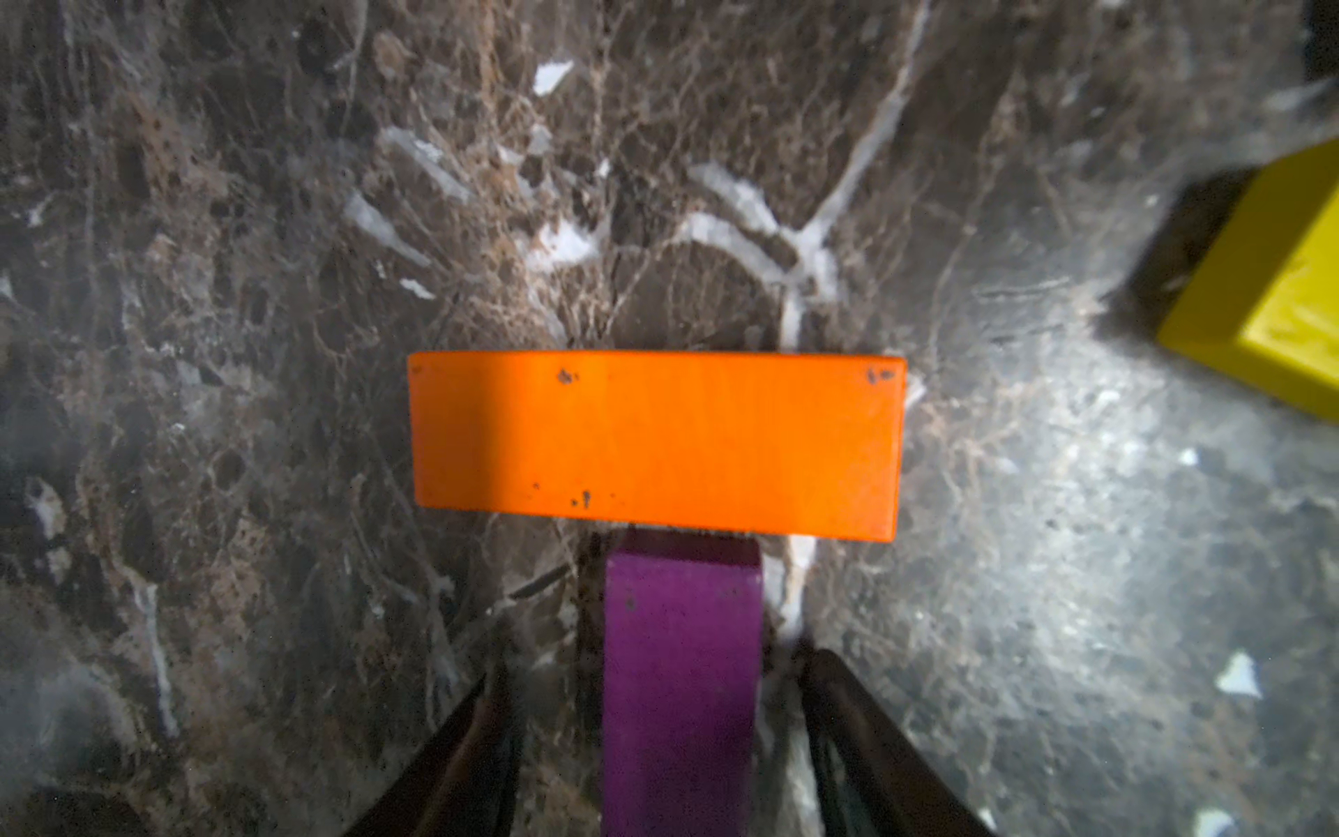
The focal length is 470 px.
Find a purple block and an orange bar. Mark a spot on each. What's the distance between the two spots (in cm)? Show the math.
Purple block: pixel (681, 582), depth ≈ 8.4 cm
Orange bar: pixel (694, 440), depth ≈ 8.1 cm
Gap across the image ≈ 2.4 cm
Depth gap = 8.4 - 8.1 = 0.3 cm
Straight-line distance = √(gap across the image² + depth gap²) = √(2.4² + 0.3²) = 2.4 cm
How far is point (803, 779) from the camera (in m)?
0.081
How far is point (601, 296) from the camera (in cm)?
9.6
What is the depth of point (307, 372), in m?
0.110
